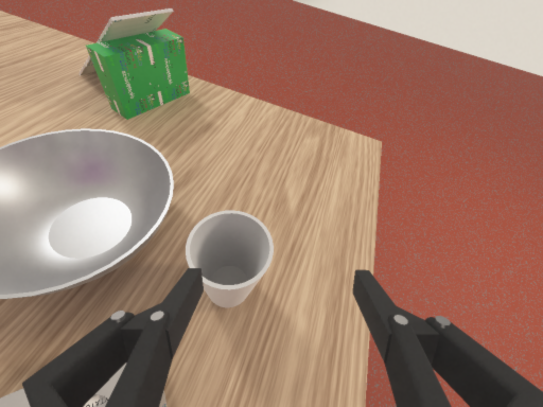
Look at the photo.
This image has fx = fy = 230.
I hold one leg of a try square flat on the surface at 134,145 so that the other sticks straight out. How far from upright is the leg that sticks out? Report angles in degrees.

69 degrees

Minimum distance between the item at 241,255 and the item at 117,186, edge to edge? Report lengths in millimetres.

45 mm

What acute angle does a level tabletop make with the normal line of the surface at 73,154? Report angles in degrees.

30 degrees

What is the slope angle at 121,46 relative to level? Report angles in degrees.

1 degree

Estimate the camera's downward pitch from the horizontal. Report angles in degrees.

52 degrees

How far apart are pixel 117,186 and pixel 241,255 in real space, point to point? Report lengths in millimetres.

189 mm

